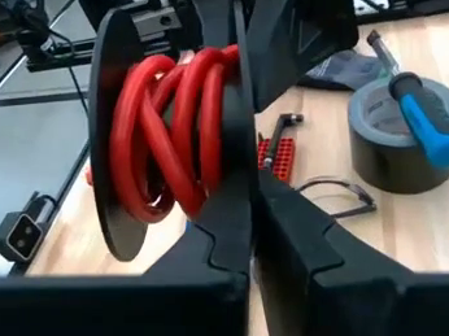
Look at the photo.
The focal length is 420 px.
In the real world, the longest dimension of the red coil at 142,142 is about 46 mm.
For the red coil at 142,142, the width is 30 mm.
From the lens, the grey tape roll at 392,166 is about 410 mm away.
